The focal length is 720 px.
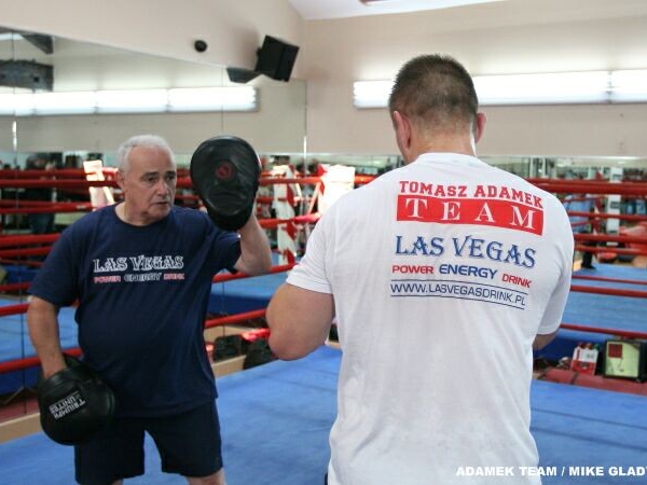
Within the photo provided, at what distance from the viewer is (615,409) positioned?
340 cm

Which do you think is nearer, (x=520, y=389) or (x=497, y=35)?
(x=520, y=389)

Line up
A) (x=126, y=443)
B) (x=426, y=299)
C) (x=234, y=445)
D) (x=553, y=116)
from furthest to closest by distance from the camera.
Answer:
(x=553, y=116), (x=234, y=445), (x=126, y=443), (x=426, y=299)

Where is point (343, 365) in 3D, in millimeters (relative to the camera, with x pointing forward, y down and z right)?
(1244, 213, 34)

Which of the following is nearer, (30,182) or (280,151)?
(30,182)

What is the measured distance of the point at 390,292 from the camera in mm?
1153

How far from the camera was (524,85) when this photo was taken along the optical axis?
5.18 m

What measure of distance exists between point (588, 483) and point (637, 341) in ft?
6.91

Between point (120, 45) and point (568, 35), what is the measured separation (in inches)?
119

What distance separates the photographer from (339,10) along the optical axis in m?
5.76

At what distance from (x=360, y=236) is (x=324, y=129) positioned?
5018 millimetres

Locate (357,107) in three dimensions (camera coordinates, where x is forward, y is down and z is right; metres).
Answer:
(5.89, -1.11, 0.28)

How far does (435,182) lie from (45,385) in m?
1.32

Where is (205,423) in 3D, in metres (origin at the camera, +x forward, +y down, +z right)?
(2.04, 0.51, -0.33)

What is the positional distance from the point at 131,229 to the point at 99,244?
94 mm

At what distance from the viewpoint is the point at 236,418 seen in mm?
3271

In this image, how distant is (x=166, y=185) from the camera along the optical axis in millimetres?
2040

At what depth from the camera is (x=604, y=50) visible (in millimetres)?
4956

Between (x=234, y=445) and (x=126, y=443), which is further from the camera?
(x=234, y=445)

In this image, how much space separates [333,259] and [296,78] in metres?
5.03

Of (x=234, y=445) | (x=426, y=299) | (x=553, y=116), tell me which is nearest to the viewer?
(x=426, y=299)

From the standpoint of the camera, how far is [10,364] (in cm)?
316

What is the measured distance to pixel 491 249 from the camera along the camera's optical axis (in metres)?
1.15
